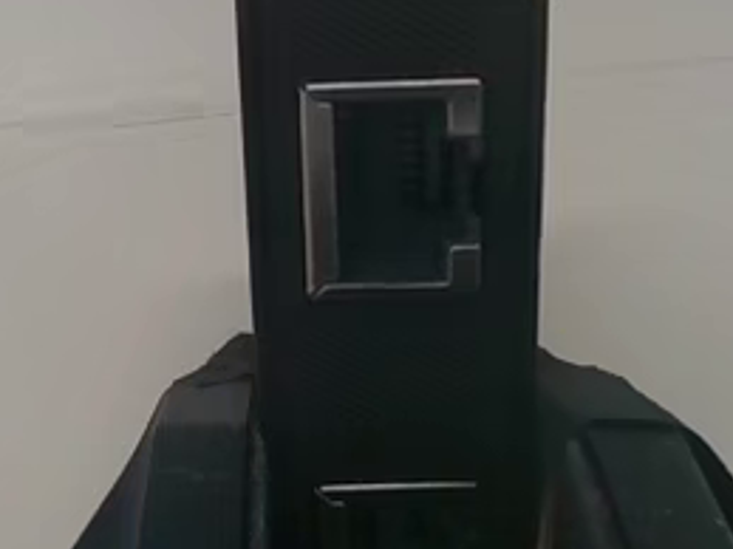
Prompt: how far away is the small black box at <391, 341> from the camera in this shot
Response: About 79 millimetres.

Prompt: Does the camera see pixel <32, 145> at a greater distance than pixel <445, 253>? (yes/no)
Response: Yes.

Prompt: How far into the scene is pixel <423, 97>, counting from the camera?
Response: About 78 millimetres.

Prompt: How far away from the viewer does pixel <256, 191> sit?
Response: About 79 millimetres.

